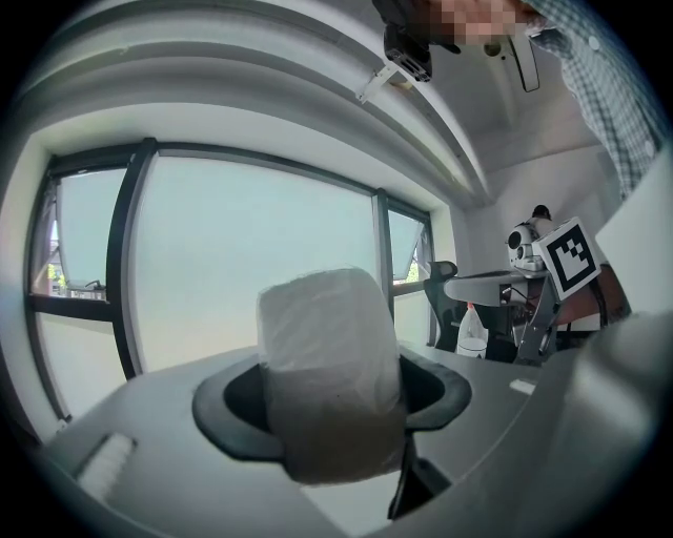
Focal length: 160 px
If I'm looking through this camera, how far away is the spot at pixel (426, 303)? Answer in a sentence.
The camera's distance to the spot at pixel (426, 303) comes out to 168.1 centimeters.
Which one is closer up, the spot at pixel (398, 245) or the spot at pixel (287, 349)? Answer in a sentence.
In this photo, of the spot at pixel (398, 245) and the spot at pixel (287, 349), the one closer to the camera is the spot at pixel (287, 349).
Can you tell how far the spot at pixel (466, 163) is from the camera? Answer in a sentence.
The depth of the spot at pixel (466, 163) is 109.3 centimeters.
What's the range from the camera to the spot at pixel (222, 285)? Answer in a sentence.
The spot at pixel (222, 285) lies at roughly 70.1 centimeters from the camera.
